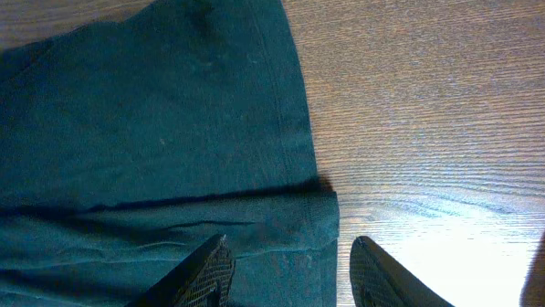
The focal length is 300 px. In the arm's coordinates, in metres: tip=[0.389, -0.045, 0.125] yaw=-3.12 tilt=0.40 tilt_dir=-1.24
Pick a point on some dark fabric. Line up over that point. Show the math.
Dark fabric: at (157, 141)
Where the gripper would land: (313, 178)
Offset right in the image: about -0.129 m
Offset up in the image: about 0.028 m
Image right, in the arm's axes = (cos(yaw), sin(yaw)) = (cos(-3.12), sin(-3.12)) = (-1.000, -0.022)
Image up, in the arm's axes = (-sin(yaw), cos(yaw)) = (0.022, -1.000)
Move = offset right * image right + offset up * image up = -0.129 * (-1.000, -0.022) + 0.028 * (0.022, -1.000) = (0.130, -0.025) m
Goal = tip + move = (0.389, -0.045) + (0.130, -0.025) = (0.519, -0.070) m
Length of the move = sqrt(0.130^2 + (-0.025)^2) = 0.132 m
Already lined up (within 0.02 m)? 0.132 >= 0.02, so no
